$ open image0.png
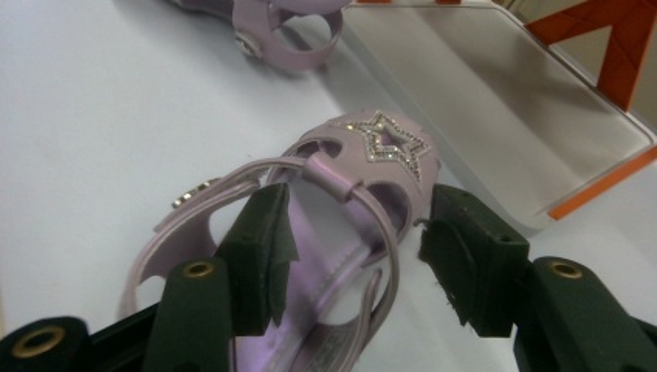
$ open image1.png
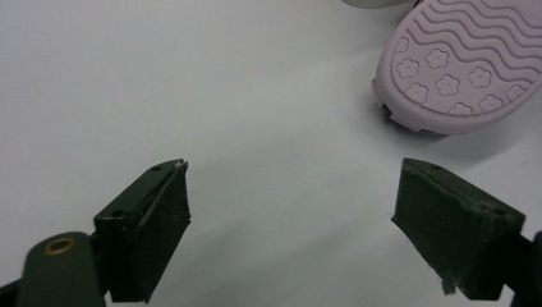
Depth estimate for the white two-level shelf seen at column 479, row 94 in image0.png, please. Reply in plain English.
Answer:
Approximately 28.1 cm.
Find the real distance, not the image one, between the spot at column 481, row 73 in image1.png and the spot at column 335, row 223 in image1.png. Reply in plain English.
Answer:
About 10.4 cm.
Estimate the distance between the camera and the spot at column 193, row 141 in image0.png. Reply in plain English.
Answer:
Maybe 17.6 cm.
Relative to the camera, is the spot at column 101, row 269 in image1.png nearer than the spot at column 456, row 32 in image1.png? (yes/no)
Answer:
Yes.
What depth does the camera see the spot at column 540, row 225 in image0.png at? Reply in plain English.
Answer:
It's roughly 20.4 cm from the lens.
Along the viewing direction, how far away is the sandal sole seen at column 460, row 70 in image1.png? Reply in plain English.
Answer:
The sandal sole seen at column 460, row 70 in image1.png sits about 13.7 cm away.
